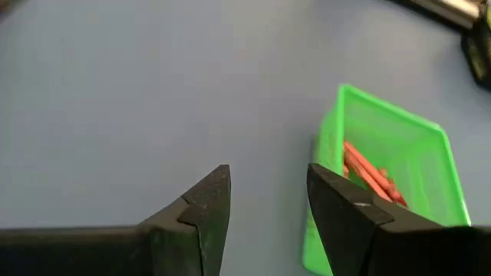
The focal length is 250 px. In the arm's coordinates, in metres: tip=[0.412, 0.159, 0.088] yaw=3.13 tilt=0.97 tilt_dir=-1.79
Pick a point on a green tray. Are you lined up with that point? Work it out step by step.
Green tray: pixel (401, 141)
Spot straight below the gripper: (224, 227)
Error right in the image ≈ 0.162 m
Error up in the image ≈ 0.083 m
Image right, in the arm's axes = (cos(yaw), sin(yaw)) = (cos(3.13), sin(3.13)) = (-1.000, 0.012)
Image up, in the arm's axes = (-sin(yaw), cos(yaw)) = (-0.012, -1.000)
Move = error right * image right + error up * image up = 0.162 * (-1.000, 0.012) + 0.083 * (-0.012, -1.000) = (-0.163, -0.081) m
Goal = tip + move = (0.412, 0.159) + (-0.163, -0.081) = (0.249, 0.078) m
Length of the move = sqrt((-0.163)^2 + (-0.081)^2) = 0.182 m
Lined up (within 0.02 m)? 0.182 >= 0.02, so no
